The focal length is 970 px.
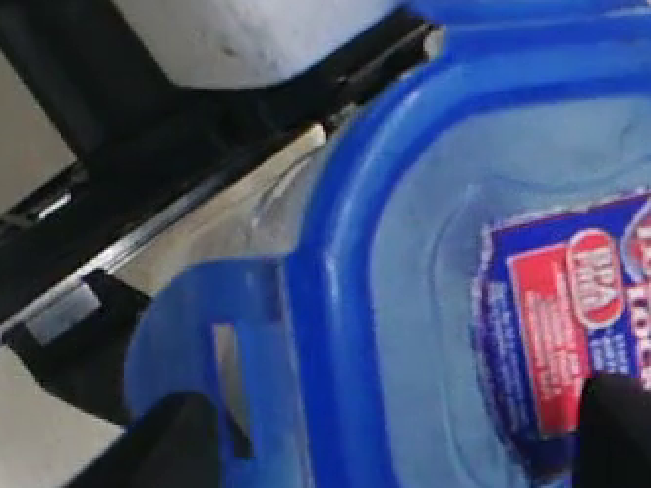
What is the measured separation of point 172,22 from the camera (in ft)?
0.47

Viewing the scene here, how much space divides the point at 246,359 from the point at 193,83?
4.9 cm

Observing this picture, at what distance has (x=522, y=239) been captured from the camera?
0.13 meters

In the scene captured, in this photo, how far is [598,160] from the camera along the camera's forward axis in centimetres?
13.9

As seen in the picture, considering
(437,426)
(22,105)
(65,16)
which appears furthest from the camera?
(22,105)

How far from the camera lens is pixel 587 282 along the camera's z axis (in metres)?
0.14

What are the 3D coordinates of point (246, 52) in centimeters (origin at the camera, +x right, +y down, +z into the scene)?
(-1.2, -2.9, 14.5)

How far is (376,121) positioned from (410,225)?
0.047ft

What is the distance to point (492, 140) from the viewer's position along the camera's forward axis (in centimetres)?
13.1

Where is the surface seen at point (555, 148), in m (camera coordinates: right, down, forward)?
(0.032, -0.013, 0.135)

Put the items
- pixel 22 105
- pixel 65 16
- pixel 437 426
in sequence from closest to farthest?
pixel 437 426 < pixel 65 16 < pixel 22 105

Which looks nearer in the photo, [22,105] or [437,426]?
[437,426]

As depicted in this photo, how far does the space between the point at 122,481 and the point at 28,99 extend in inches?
9.09

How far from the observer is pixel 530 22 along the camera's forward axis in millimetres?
136

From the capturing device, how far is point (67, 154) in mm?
302

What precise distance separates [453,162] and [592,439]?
4.0 cm

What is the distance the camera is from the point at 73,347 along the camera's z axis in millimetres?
204

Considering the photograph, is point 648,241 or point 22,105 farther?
point 22,105

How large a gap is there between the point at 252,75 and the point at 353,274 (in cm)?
4.3

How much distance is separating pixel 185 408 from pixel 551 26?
7.3 cm

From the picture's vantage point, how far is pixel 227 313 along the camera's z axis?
131mm

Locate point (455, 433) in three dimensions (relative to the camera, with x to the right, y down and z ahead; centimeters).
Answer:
(1.7, 2.5, 12.8)

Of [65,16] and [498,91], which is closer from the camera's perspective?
[498,91]
